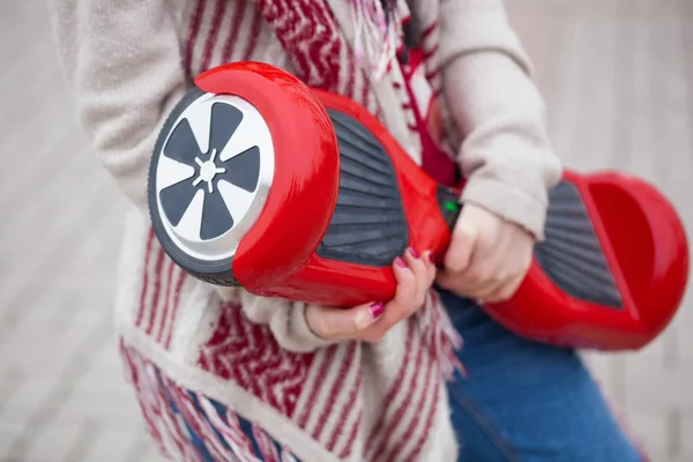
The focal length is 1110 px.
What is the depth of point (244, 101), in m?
0.870
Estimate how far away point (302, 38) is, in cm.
100.1
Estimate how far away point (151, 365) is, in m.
1.090
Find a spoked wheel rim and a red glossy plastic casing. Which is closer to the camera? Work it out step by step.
Spoked wheel rim: pixel (213, 174), depth ≈ 86.7 cm
Red glossy plastic casing: pixel (351, 284), depth ≈ 95.6 cm
Compare the depths: 86.7 < 95.6
Closer: spoked wheel rim
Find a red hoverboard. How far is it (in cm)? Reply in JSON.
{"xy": [371, 201], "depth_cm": 98.9}
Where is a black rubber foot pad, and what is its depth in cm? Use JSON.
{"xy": [364, 201], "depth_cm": 98.1}
